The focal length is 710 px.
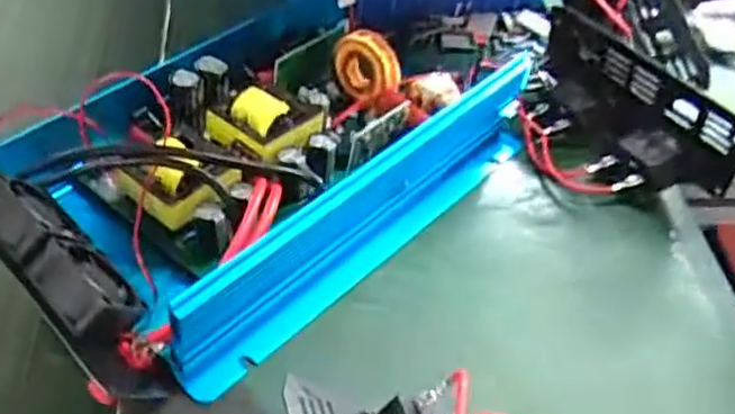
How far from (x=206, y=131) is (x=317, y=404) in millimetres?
165

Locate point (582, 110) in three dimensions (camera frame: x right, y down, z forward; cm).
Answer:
(12.2, -5.5, 46.2)

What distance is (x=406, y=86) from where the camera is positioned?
0.416 metres

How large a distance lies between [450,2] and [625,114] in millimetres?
157

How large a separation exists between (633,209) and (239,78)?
23.3 centimetres

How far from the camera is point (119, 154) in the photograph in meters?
0.314

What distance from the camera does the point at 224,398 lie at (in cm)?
30.0

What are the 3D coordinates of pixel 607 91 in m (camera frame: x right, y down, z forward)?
(0.136, -0.066, 0.463)

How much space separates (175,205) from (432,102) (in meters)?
0.159

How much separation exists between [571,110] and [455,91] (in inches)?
3.45

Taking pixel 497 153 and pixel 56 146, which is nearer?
pixel 56 146

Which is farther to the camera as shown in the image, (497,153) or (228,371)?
(497,153)

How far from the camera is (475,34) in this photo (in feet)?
1.782

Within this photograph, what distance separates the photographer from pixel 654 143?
42.5cm

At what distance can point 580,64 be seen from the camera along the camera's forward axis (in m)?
0.468

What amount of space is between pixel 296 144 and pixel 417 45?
196 mm

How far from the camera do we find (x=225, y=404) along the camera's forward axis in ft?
0.979

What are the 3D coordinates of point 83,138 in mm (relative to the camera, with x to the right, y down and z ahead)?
(-138, -33, 329)

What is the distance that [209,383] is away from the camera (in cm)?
30.2

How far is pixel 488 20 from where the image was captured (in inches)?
21.84
